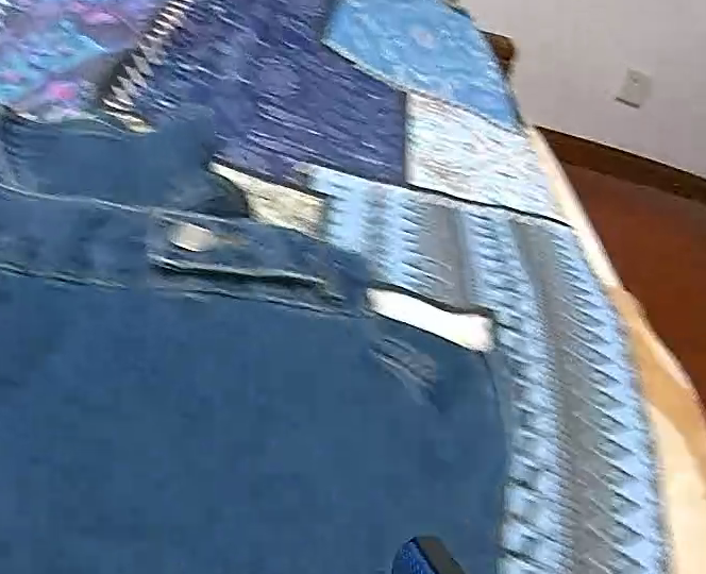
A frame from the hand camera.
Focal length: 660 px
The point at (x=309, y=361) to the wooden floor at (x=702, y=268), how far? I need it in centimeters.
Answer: 157.0 cm
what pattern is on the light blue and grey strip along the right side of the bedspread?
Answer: zigzag stripes
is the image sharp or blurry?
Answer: It's fairly blurry, with smeared detail across the fabrics.
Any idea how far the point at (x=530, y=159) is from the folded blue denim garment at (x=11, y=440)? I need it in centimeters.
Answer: 47.4 cm
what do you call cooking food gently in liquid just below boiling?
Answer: simmering
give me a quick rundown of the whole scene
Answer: A dark blue denim garment is lying on a bed covered with a patchwork spread in mostly blue and purple fabrics. Behind the bed there's a pale wall with a dark baseboard and a reddish-brown floor.
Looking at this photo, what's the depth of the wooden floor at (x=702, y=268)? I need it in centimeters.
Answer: 152.5 cm
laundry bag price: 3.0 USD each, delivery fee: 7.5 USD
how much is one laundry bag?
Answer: One laundry bag is 3.0 USD.
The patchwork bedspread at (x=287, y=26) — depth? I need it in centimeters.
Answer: 52.7 cm
